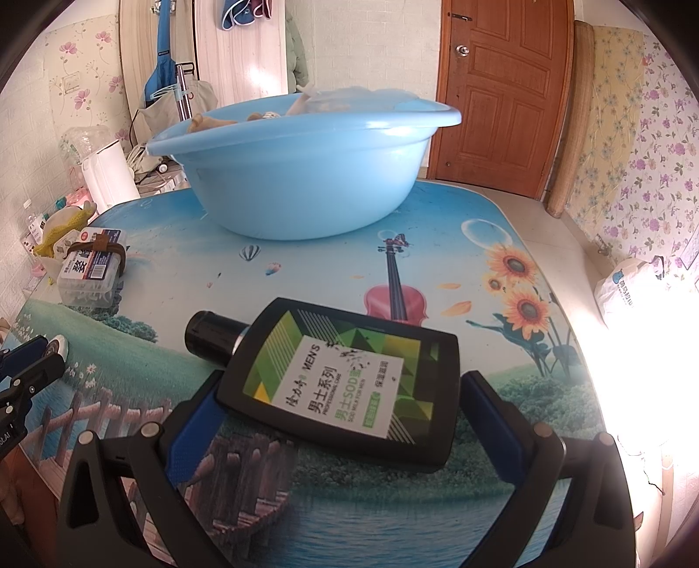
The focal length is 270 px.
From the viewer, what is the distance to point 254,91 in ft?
2.540

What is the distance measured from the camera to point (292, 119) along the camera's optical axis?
0.312 ft

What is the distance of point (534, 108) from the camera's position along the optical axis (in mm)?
1033

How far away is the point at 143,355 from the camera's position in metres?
0.122

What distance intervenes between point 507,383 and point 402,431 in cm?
7.1

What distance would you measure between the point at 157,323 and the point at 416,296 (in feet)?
0.537

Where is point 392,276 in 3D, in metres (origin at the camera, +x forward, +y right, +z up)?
(0.167, 0.029, 0.011)

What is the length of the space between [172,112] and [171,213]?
725 mm

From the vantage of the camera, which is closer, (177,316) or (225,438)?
(225,438)

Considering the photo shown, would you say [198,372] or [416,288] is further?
[416,288]

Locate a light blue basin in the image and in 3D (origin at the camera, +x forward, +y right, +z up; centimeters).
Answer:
(302, 174), at (13.6, -2.4, 6.6)

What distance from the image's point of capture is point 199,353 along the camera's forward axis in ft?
0.357

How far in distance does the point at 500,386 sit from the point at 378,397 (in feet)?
0.229

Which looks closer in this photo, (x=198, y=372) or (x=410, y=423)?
(x=410, y=423)

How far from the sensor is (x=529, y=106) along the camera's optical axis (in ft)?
3.405

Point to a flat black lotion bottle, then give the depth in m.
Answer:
(344, 385), 0.093 m

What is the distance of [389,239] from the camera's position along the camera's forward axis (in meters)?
0.196

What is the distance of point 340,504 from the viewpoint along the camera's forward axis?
0.259 feet

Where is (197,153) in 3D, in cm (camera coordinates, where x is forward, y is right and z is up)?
(11.3, -8.0, 7.6)
